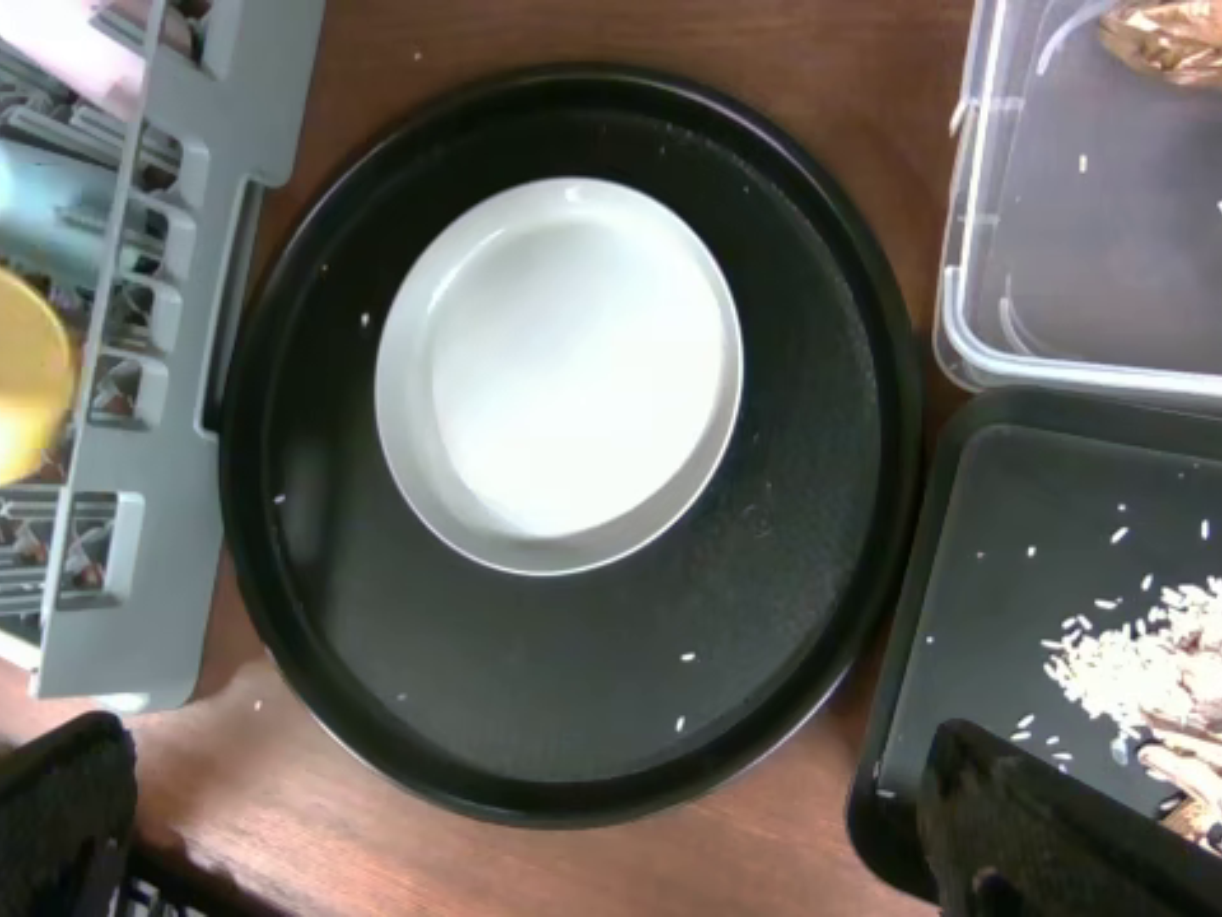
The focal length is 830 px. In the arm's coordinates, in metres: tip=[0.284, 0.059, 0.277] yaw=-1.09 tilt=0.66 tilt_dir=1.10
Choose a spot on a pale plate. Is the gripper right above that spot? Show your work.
Pale plate: at (561, 352)
Where the gripper would land: (796, 595)
Error right in the picture ≈ -0.109 m
Error up in the picture ≈ 0.114 m
Picture right, in the arm's axes = (cos(yaw), sin(yaw)) = (cos(-1.09), sin(-1.09)) = (0.462, -0.887)
Picture up, in the arm's axes = (-sin(yaw), cos(yaw)) = (0.887, 0.462)
Move = error right × picture right + error up × picture up = -0.109 × (0.462, -0.887) + 0.114 × (0.887, 0.462) = (0.051, 0.149) m
Goal = tip + move = (0.284, 0.059) + (0.051, 0.149) = (0.335, 0.208) m
Length of the move = √(0.051² + 0.149²) = 0.157 m
Lined up (within 0.02 m)? 0.157 ≥ 0.02, so no
